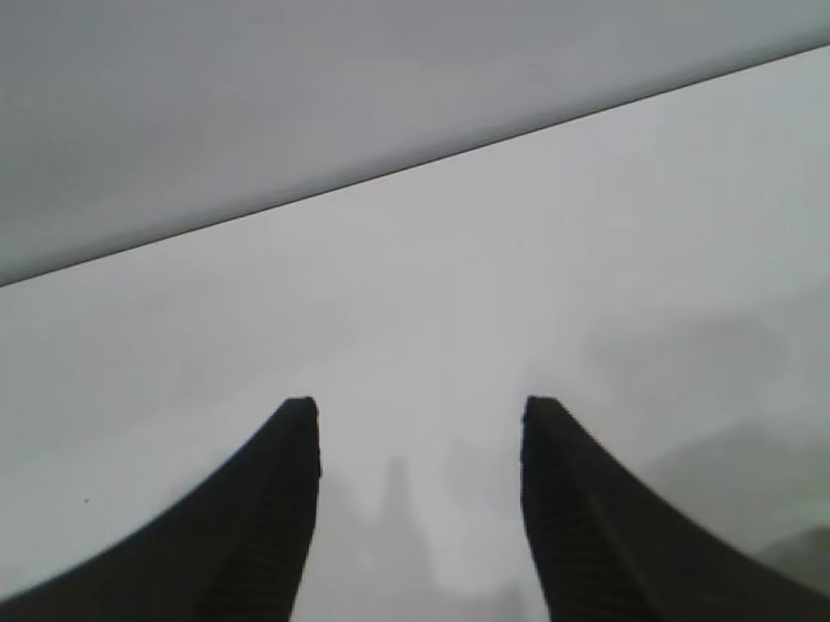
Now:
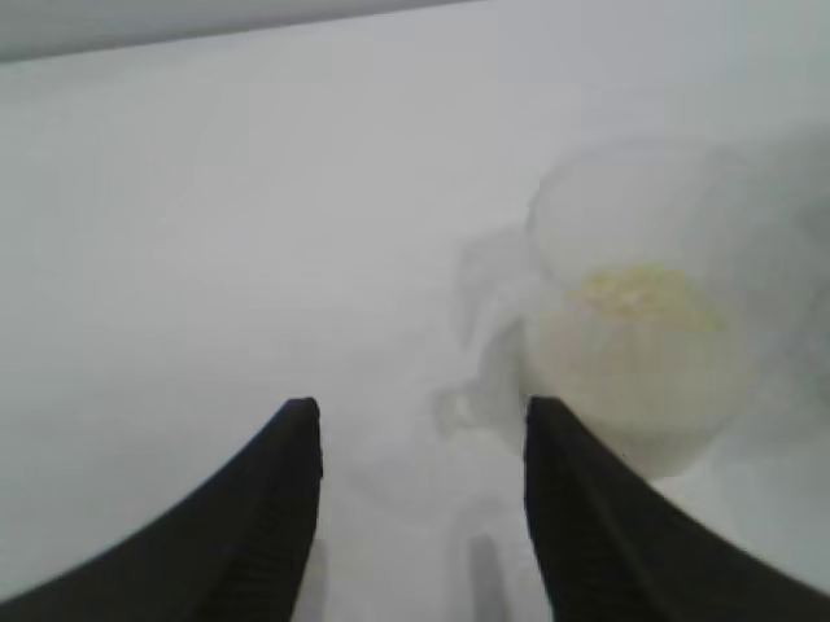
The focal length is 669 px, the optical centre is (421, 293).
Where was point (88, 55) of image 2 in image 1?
out of view
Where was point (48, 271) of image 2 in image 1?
out of view
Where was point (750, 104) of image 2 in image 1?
hidden
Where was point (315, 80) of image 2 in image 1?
[71, 420]
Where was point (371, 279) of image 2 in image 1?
out of view
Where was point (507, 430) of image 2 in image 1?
out of view
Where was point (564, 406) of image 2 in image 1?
on the gripper
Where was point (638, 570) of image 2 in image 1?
on the gripper
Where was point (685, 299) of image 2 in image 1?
out of view
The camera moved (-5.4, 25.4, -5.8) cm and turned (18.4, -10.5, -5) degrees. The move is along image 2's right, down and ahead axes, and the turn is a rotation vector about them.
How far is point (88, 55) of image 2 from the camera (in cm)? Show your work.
In image 1: out of view, so can't triangulate
Depth by eye ≈ 36.9 cm
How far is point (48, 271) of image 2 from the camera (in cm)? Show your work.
In image 1: out of view, so can't triangulate
Depth by eye ≈ 26.1 cm
